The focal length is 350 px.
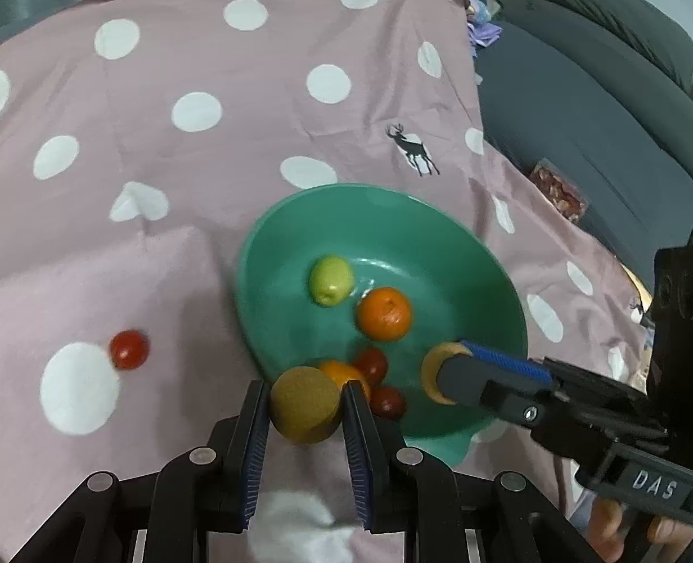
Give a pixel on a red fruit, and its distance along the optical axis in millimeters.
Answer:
(129, 348), 198 millimeters

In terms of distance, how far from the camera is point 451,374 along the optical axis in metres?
0.12

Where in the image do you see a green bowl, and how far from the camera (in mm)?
(288, 238), 262 mm

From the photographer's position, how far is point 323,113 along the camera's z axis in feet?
1.53

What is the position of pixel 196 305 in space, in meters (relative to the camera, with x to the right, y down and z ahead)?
(-0.106, 0.016, 0.230)

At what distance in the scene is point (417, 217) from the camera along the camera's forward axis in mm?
294

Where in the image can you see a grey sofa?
(620, 86)

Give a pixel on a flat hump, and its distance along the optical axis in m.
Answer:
[74,300], 0.208 m

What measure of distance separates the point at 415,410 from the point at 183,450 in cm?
16.3

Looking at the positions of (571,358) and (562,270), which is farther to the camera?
(562,270)

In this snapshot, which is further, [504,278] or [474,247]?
[474,247]

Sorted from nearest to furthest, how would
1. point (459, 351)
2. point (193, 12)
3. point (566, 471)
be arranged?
point (459, 351) → point (566, 471) → point (193, 12)

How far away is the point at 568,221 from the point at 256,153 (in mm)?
535

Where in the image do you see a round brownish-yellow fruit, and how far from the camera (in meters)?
[305, 409], 0.105 meters

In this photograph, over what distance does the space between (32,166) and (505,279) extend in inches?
21.04

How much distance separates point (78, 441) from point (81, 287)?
0.391 feet

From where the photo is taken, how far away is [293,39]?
0.44 metres

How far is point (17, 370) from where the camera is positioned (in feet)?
0.55

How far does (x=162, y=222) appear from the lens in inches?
10.90

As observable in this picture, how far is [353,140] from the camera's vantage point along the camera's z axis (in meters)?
0.47

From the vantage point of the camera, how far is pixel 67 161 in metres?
0.30

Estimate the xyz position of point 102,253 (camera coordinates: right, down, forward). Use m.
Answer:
(-0.191, -0.025, 0.225)
